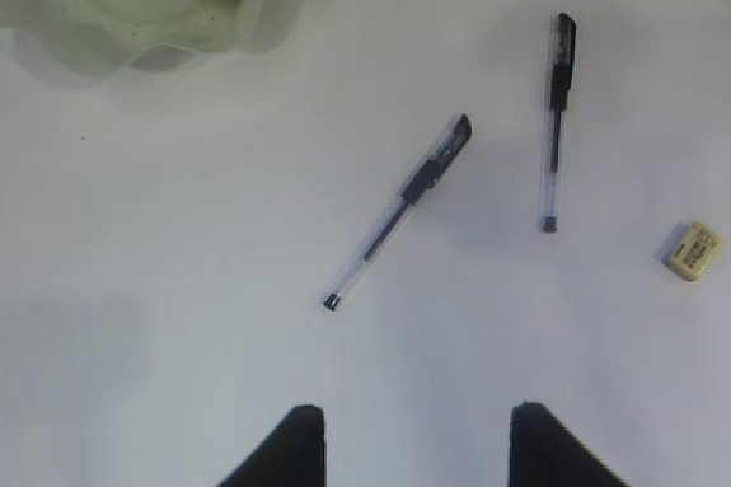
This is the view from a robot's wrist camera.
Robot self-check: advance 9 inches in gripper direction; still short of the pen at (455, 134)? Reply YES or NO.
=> YES
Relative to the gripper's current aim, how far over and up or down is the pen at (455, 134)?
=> right 1.0 inches, up 0.7 inches
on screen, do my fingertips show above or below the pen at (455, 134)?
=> below
